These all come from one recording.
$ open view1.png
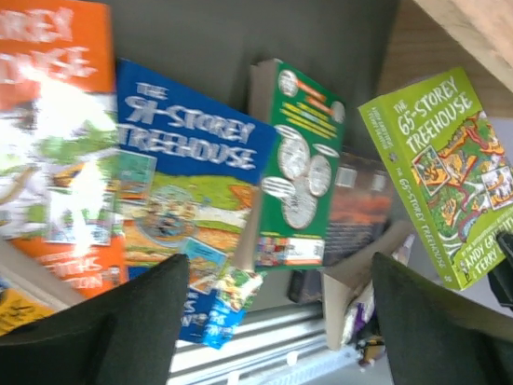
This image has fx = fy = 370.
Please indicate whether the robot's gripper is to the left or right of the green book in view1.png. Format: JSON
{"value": "left"}
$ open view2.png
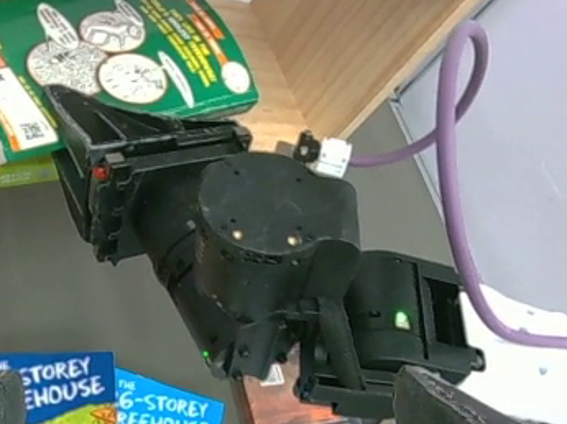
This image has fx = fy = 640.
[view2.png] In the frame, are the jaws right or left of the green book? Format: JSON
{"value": "right"}
